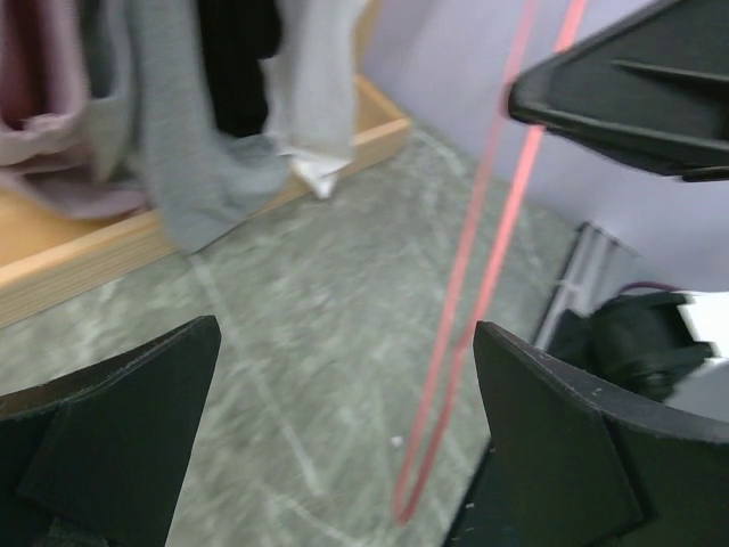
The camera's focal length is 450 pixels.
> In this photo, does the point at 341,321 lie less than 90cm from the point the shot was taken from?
yep
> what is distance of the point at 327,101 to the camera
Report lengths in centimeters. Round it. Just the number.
38
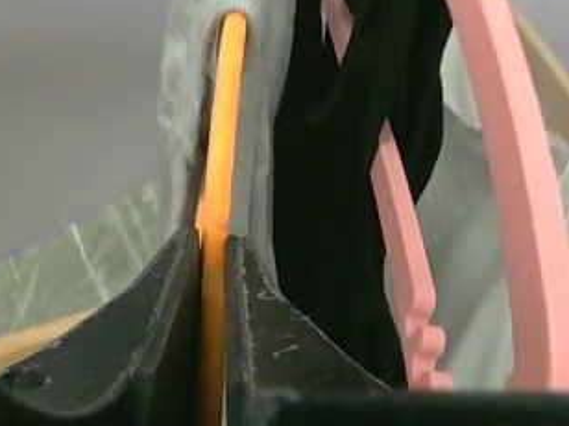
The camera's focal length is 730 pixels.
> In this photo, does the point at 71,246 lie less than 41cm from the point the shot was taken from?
nope
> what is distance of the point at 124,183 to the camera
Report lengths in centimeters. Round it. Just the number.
73
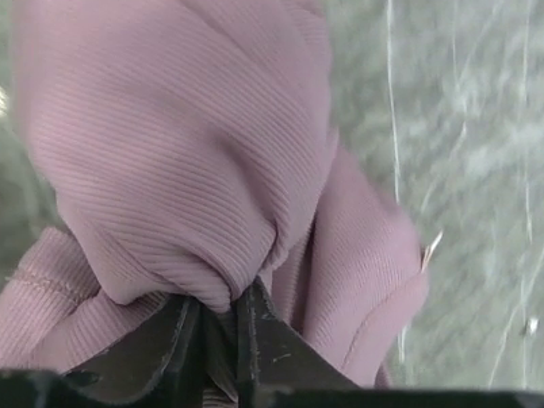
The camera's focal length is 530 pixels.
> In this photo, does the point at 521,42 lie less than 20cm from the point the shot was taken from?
nope
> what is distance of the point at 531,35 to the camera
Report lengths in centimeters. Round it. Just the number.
26
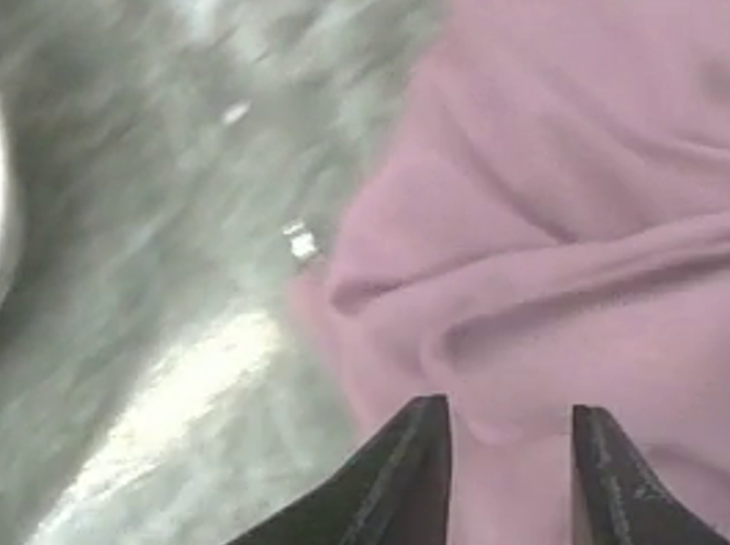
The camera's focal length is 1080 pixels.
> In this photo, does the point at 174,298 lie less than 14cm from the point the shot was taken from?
nope
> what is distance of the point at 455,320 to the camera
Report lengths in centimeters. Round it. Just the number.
34
